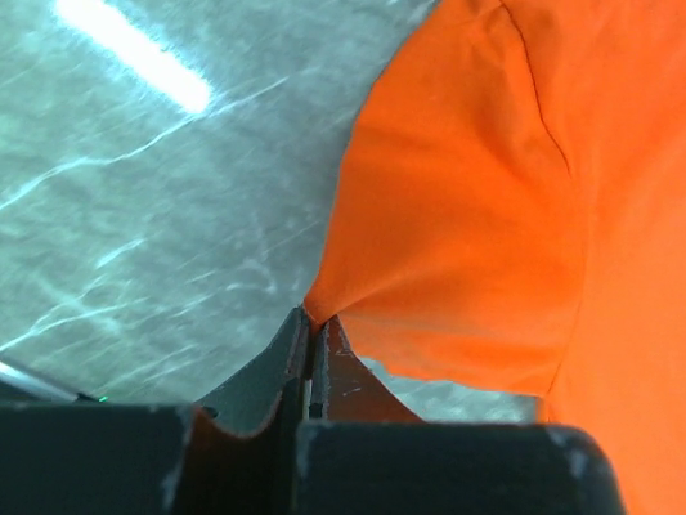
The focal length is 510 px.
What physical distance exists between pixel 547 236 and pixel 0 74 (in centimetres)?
24.5

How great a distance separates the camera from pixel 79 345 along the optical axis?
0.259 metres

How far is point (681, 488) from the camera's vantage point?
32.5 cm

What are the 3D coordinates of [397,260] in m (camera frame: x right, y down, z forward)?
(0.023, 0.001, 0.218)

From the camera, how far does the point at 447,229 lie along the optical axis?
227 millimetres

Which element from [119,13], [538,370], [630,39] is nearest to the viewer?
[119,13]

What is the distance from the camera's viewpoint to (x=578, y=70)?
0.215 meters

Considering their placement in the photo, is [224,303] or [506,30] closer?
[506,30]

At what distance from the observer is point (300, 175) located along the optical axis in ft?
0.743

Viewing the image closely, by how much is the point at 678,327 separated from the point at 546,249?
0.324ft

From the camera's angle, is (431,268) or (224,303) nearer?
(431,268)

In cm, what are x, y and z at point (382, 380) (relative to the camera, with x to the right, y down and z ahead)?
(2.4, 7.3, 29.7)

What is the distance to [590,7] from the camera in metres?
0.204

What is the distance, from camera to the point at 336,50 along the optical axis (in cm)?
20.1

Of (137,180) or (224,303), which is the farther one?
(224,303)

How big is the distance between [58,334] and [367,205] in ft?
0.563

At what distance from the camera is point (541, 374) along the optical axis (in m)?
0.286

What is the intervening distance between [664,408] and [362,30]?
0.277 meters

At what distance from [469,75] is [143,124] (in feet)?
0.448

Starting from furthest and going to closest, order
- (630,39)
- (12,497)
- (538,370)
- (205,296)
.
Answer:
1. (538,370)
2. (205,296)
3. (630,39)
4. (12,497)

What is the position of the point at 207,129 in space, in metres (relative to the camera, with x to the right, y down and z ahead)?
(-0.057, -0.054, 0.211)

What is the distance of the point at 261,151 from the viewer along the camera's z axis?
8.60 inches

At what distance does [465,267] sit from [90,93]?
0.572 feet
